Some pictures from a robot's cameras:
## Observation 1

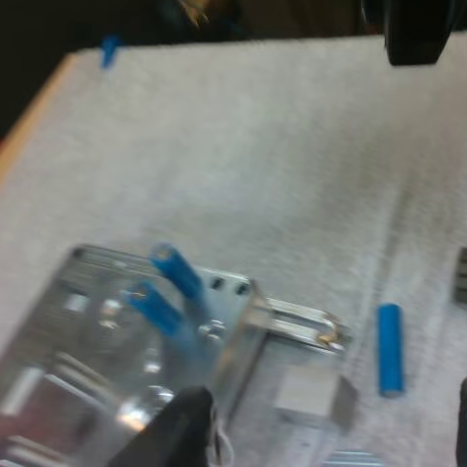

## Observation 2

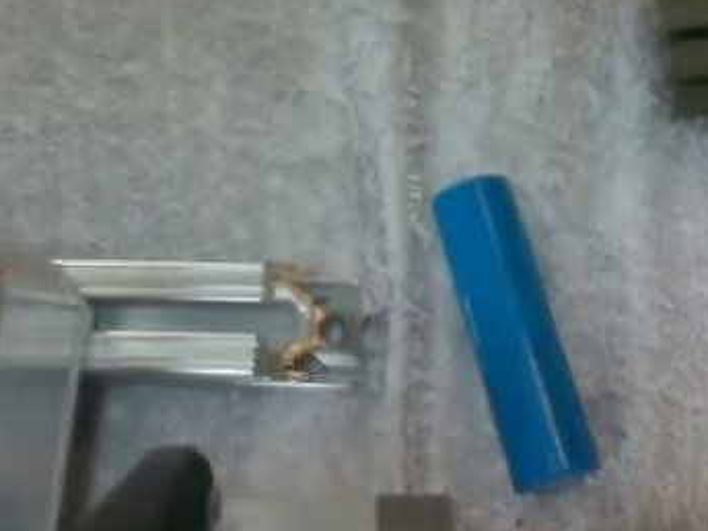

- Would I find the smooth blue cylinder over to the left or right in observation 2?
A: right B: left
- A
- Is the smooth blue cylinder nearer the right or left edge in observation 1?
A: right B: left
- A
